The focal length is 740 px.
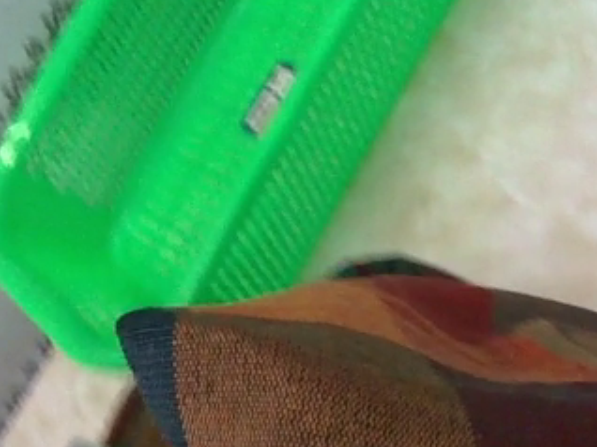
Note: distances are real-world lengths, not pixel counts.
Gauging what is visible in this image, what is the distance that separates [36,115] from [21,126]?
0.013 meters

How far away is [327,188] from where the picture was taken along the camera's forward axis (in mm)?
420

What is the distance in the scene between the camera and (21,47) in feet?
1.866

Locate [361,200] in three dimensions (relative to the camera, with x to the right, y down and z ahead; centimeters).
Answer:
(3.7, -1.3, 43.7)

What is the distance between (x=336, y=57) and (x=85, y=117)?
25.6 cm

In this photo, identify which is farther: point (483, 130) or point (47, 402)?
point (47, 402)

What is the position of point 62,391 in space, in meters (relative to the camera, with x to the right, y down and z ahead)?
(-0.177, 0.126, 0.549)

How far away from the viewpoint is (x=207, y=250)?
349mm

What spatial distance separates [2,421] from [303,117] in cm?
45.6

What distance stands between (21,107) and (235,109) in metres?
0.151

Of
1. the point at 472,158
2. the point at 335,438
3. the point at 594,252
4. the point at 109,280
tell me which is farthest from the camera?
the point at 109,280

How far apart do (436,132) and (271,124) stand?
0.111 m

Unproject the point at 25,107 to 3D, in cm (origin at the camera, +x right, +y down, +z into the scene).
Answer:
(-19.2, -8.0, 53.7)

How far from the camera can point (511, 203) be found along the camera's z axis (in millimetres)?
373

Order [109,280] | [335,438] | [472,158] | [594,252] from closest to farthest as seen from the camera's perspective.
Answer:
[335,438] → [594,252] → [472,158] → [109,280]

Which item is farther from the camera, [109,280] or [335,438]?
[109,280]

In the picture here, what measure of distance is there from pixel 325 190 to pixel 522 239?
0.115 m

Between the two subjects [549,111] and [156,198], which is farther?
[156,198]

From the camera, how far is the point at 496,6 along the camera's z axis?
17.05 inches

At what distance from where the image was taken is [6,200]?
52.8 centimetres

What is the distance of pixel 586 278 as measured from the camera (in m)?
0.331

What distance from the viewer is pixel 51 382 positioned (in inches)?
22.15

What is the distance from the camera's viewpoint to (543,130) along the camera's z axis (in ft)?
1.243
